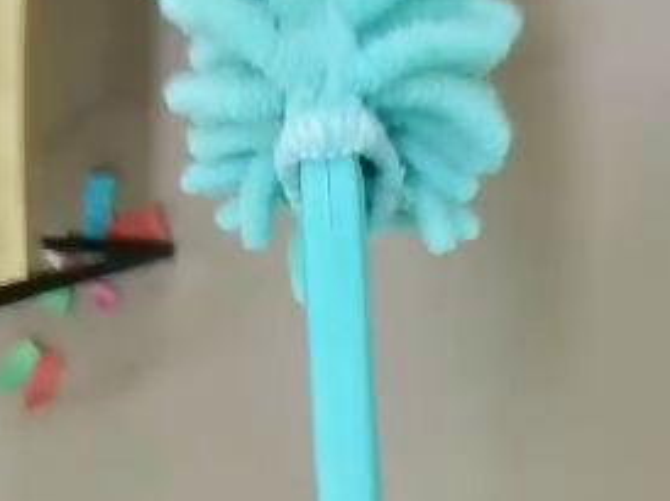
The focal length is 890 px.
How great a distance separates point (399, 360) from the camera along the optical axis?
519 mm

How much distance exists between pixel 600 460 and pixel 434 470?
10.0cm

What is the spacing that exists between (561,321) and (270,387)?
18.1 cm

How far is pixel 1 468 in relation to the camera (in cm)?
60.7

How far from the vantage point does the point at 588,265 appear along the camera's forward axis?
48.6 centimetres

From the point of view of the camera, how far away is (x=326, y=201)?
5.08 inches

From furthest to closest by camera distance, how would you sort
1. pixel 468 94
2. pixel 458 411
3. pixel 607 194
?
pixel 458 411
pixel 607 194
pixel 468 94

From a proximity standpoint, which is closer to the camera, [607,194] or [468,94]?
[468,94]

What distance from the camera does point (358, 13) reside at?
0.425 feet

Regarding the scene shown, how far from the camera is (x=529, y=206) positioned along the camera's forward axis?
1.610 feet

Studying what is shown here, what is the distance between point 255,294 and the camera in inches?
21.19

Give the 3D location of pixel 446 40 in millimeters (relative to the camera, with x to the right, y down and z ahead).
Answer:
(16, -31, 129)

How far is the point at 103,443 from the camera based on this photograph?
579 millimetres

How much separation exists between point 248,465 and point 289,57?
18.00 inches

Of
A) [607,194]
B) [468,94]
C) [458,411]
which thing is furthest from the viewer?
[458,411]

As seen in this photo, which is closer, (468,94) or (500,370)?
(468,94)

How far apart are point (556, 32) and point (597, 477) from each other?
0.26m

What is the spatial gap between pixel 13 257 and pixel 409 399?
0.25 metres

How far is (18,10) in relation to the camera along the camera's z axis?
382 millimetres

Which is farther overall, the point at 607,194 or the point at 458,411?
the point at 458,411

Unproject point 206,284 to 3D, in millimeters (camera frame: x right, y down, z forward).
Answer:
(-79, 20, 546)

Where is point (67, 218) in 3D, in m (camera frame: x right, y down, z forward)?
(-0.175, -0.024, 0.568)

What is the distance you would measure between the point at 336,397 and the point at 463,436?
0.40 m
